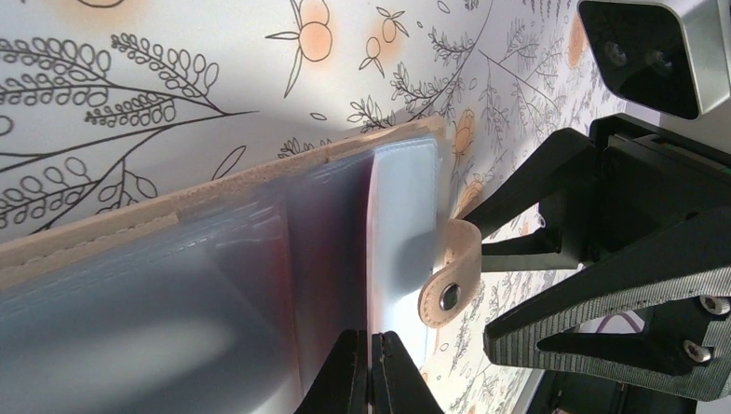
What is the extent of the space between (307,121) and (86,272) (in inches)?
2.25

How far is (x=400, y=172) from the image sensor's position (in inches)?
5.08

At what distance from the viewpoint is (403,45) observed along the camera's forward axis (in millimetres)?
124

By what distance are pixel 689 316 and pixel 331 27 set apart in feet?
0.447

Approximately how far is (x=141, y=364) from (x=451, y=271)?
0.092 metres

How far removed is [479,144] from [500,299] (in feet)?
0.417

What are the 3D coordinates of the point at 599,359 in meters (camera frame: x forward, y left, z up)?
(0.131, -0.077, -0.050)

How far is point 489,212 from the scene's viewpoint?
164 millimetres

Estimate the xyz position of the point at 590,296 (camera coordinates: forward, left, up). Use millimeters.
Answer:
(117, -66, -26)

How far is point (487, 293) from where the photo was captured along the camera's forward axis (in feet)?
0.796

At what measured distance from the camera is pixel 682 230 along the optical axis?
116mm

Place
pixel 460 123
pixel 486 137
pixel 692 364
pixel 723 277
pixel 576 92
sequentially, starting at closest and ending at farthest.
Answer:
pixel 723 277
pixel 692 364
pixel 460 123
pixel 486 137
pixel 576 92

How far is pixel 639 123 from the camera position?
16.8 centimetres

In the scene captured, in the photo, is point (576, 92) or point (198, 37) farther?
point (576, 92)

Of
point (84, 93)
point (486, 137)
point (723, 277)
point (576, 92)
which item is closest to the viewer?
point (84, 93)

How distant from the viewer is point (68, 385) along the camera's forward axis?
6.1cm

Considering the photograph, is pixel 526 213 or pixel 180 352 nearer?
pixel 180 352

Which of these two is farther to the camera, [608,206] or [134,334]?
[608,206]

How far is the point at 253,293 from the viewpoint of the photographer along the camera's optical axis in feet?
0.286

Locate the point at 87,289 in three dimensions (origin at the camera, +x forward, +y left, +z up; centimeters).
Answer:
(6.2, 4.4, -1.3)

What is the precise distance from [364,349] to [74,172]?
0.199 feet

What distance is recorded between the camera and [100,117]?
0.212ft

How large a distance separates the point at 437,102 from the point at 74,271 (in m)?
0.121
